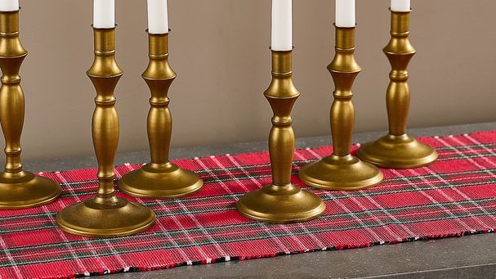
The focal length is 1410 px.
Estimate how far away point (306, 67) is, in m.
1.926
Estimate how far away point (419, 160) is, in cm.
178.3
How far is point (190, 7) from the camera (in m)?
1.869
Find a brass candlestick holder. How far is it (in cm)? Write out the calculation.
Position in the image: (105, 146)
Opposite edges: (105, 28), (105, 236)
Size in the image = 236 - 28 = 208 px
Physical size ≈ 23.1 cm
Depth = focal length · physical size / size in the image = 1410 · 23.1 / 208 = 156.6 cm
